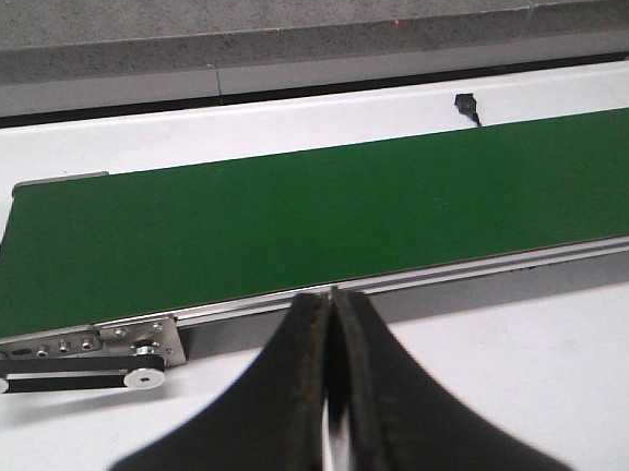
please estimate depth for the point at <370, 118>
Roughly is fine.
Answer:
624 mm
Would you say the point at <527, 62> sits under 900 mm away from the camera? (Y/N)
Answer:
Y
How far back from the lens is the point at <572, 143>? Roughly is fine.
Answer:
487 mm
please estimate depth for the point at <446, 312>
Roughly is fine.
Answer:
456 mm
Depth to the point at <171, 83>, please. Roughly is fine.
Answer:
615 mm
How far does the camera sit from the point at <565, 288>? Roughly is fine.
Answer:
470 mm
